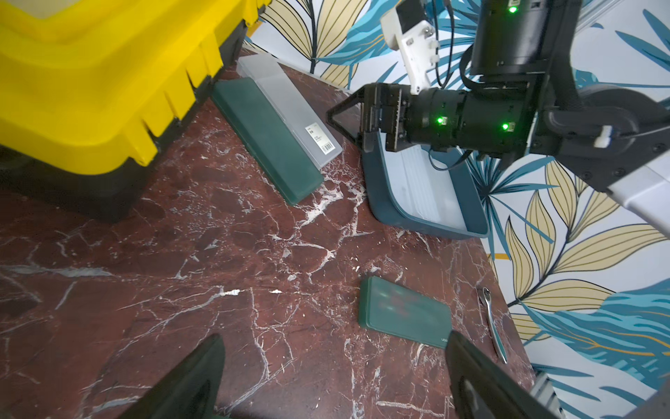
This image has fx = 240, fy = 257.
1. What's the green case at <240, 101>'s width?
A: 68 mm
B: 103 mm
A
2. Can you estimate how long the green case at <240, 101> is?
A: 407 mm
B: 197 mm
B
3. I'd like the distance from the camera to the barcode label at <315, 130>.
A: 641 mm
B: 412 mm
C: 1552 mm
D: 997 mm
B
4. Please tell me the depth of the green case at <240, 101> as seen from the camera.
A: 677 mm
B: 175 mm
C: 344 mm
C
